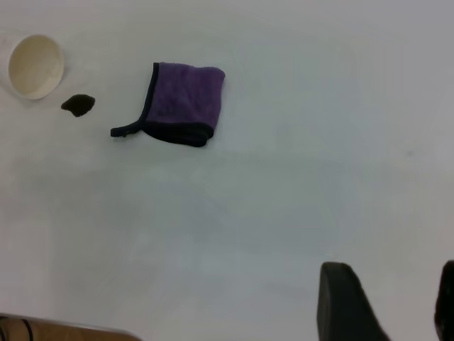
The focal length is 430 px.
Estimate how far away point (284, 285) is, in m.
0.47
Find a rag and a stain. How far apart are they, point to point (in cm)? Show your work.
Rag: pixel (183, 104), depth ≈ 58.2 cm
Stain: pixel (78, 106), depth ≈ 59.8 cm
Offset in the image plane ≈ 14.6 cm
Depth offset = 59.8 - 58.2 = 1.6 cm
Straight-line distance = √(offset in the image plane² + depth offset²) = √(14.6² + 1.6²) = 14.7 cm
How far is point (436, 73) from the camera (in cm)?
62.0
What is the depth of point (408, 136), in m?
0.56
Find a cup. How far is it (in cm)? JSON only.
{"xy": [35, 66], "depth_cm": 61.7}
